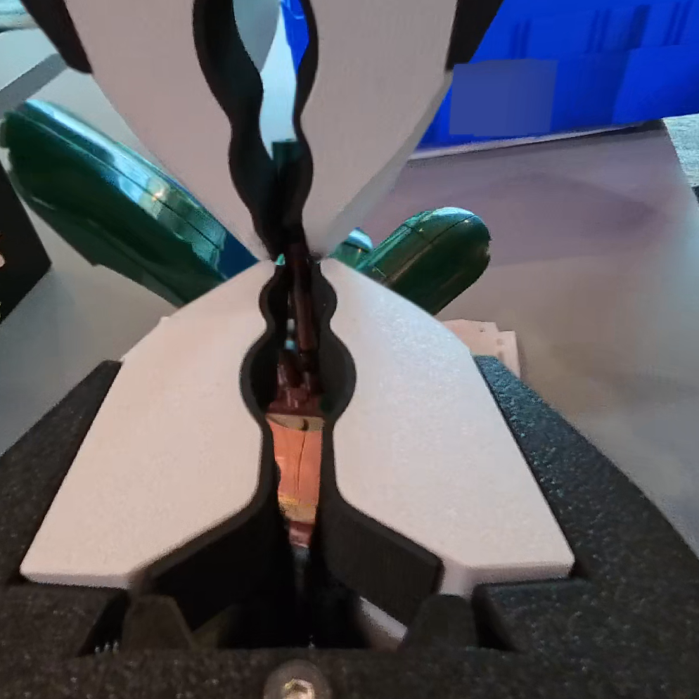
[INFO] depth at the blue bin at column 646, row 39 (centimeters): 34.1
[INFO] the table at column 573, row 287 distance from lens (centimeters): 30.1
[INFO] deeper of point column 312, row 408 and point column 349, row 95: point column 312, row 408
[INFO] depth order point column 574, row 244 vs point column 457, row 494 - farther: point column 574, row 244
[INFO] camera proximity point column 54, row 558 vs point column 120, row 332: point column 54, row 558
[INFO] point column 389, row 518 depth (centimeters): 7.2
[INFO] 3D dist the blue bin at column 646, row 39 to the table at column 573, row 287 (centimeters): 16.9
